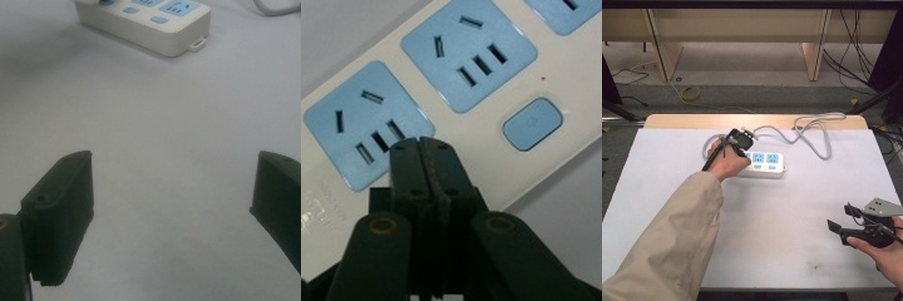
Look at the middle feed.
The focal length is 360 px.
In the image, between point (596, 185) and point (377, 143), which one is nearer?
point (377, 143)

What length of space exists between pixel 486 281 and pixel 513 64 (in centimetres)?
7.7

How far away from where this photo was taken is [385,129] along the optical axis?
0.385 ft

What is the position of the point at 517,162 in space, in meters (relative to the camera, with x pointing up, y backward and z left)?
(-0.004, -0.118, -0.020)

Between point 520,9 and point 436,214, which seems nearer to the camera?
point 436,214

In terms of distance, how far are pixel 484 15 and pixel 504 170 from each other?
0.05 metres

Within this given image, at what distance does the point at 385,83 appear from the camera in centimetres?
12.0

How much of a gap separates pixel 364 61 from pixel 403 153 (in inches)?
1.87

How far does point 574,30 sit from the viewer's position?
12.5 centimetres

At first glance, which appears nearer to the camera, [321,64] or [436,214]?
[436,214]

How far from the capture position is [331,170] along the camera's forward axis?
0.377 ft

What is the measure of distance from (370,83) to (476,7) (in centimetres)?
4.5

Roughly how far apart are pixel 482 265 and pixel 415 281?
0.02 m

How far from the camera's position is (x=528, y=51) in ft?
0.40

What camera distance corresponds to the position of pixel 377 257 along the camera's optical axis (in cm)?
6.0

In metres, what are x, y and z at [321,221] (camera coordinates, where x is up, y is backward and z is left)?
(-0.023, -0.112, 0.043)

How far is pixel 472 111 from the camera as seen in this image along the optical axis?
0.12 m

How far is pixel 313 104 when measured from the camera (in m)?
0.12

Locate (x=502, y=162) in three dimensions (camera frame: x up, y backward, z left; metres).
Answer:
(-0.004, -0.118, -0.015)

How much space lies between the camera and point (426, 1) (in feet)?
0.52

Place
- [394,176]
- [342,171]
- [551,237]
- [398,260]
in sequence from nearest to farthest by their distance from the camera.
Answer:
[398,260] < [394,176] < [342,171] < [551,237]

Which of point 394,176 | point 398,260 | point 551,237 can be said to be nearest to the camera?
point 398,260

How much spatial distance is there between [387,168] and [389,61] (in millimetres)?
37
